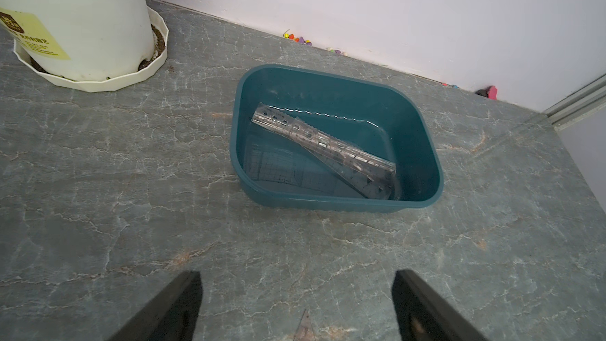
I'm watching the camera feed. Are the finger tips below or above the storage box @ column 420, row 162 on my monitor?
In the photo, the finger tips are below the storage box @ column 420, row 162.
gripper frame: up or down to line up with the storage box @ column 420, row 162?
Move the gripper down.
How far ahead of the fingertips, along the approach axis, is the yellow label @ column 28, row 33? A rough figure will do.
18 centimetres from the fingertips.
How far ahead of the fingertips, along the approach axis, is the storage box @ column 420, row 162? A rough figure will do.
20 centimetres from the fingertips.
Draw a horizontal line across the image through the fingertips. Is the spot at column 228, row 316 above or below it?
In the image, the spot at column 228, row 316 is below the fingertips.
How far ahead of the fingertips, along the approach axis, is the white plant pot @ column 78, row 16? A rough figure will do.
19 centimetres from the fingertips.
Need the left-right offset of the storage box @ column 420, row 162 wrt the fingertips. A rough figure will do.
17 centimetres right or so.
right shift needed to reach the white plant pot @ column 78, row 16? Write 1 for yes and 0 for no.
0
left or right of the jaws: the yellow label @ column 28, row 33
Should be left.
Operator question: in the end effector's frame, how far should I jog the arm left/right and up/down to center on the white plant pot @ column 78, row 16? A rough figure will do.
You'd move 20 centimetres left and 10 centimetres up.
